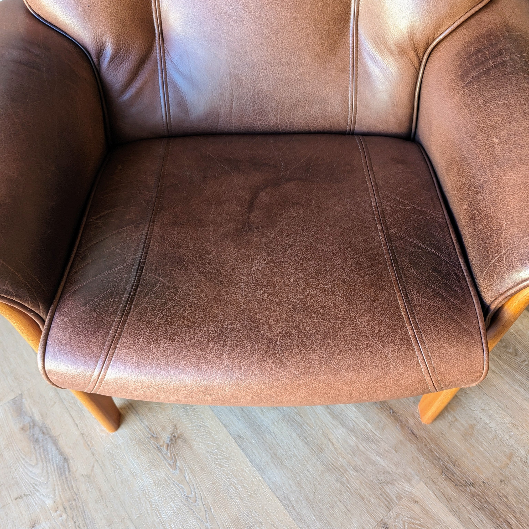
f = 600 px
In the comparison between point x=444, y=451 and the leather seat cushion at x=266, y=277, the closer to the camera is the leather seat cushion at x=266, y=277.
In terms of distance to the camera, between point x=417, y=323 and point x=384, y=158 the larger belongs to point x=384, y=158.
Relative to the camera, point x=41, y=389 sits at a depth of 104.7 centimetres.
The distance separating the leather seat cushion at x=266, y=277 and point x=384, y=158 is roughly 29.3 centimetres.
